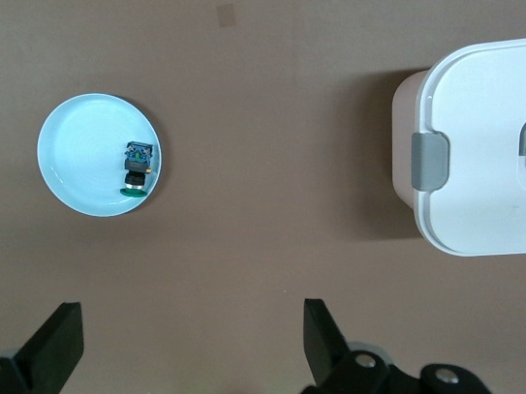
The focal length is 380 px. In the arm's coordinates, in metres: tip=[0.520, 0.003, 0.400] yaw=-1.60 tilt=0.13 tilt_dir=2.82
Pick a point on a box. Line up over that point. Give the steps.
Box: at (467, 162)
Going straight down, the gripper lands at: (222, 149)
Error right in the image ≈ 0.269 m
Error up in the image ≈ 0.008 m, after correcting for the viewing angle (in raw pixels, the point is below the landing spot)
Image right, in the arm's axes = (cos(yaw), sin(yaw)) = (cos(-1.60), sin(-1.60)) = (-0.029, -1.000)
Image up, in the arm's axes = (-sin(yaw), cos(yaw)) = (1.000, -0.029)
Move = error right * image right + error up * image up = 0.269 * (-0.029, -1.000) + 0.008 * (1.000, -0.029) = (0.000, -0.269) m
New position = tip + move = (0.520, 0.003) + (0.000, -0.269) = (0.520, -0.266) m
Distance to move = sqrt(0.000^2 + (-0.269)^2) = 0.269 m
Lined up before moving (within 0.02 m)? 0.269 >= 0.02, so no
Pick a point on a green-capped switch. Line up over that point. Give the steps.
Green-capped switch: at (136, 167)
Going straight down, the gripper lands at: (222, 149)
Error right in the image ≈ -0.124 m
Error up in the image ≈ -0.019 m
Image right, in the arm's axes = (cos(yaw), sin(yaw)) = (cos(-1.60), sin(-1.60)) = (-0.029, -1.000)
Image up, in the arm's axes = (-sin(yaw), cos(yaw)) = (1.000, -0.029)
Move = error right * image right + error up * image up = -0.124 * (-0.029, -1.000) + (-0.019) * (1.000, -0.029) = (-0.015, 0.125) m
New position = tip + move = (0.520, 0.003) + (-0.015, 0.125) = (0.505, 0.128) m
Distance to move = sqrt((-0.015)^2 + 0.125^2) = 0.126 m
Lined up before moving (within 0.02 m)? 0.126 >= 0.02, so no
